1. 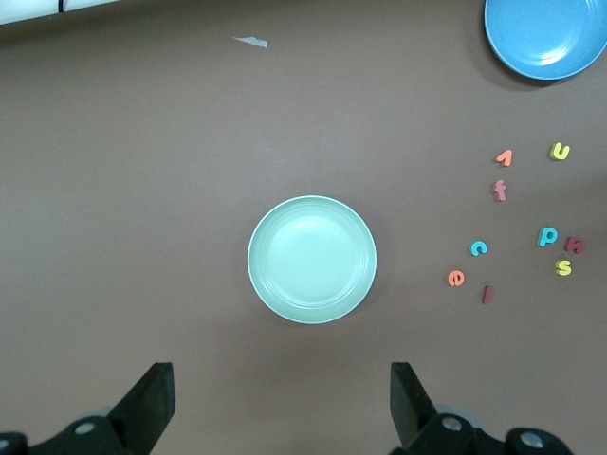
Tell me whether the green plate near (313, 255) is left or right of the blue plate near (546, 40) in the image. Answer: left
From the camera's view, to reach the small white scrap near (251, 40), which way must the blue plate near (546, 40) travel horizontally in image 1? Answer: left
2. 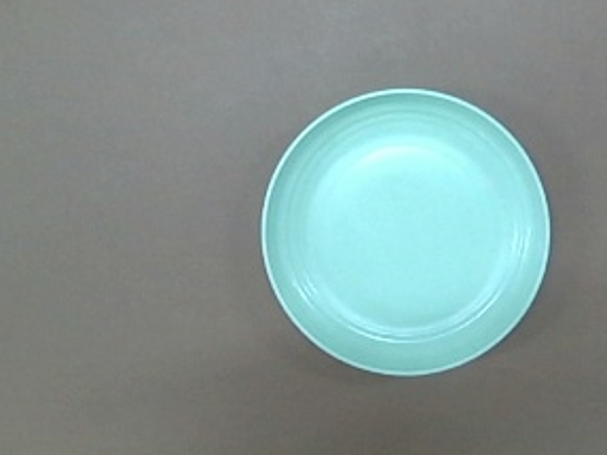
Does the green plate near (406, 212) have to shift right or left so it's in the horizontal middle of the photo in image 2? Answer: left
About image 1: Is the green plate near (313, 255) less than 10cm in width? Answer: no
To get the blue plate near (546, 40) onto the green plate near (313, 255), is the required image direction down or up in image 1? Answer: down
